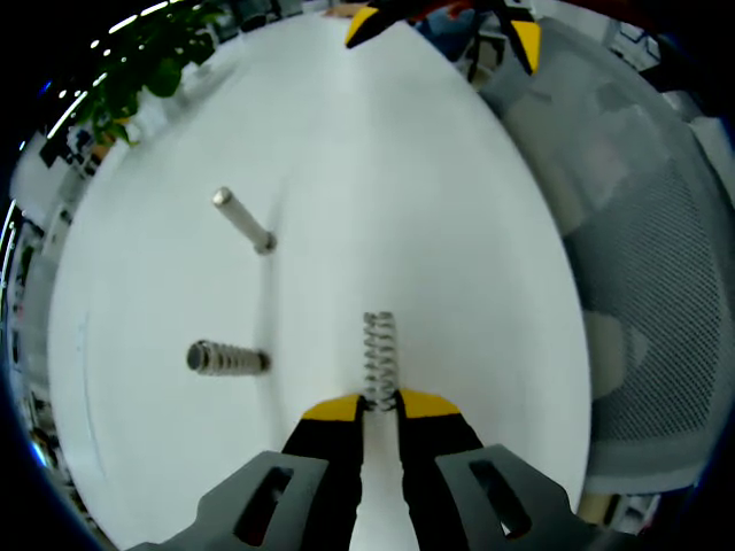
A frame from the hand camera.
- Now determine: the surface at (523, 109) or the surface at (447, 269), which is farther from the camera?
- The surface at (523, 109).
- The surface at (395, 427) nearer to the lens than the surface at (308, 88)? Answer yes or no.
- Yes.
- What's the range from the camera to the surface at (534, 412)? I need it in metres.
- 0.107 m.
- Is the surface at (340, 106) nearer the camera than the surface at (232, 93) is? Answer yes or no.
- Yes.
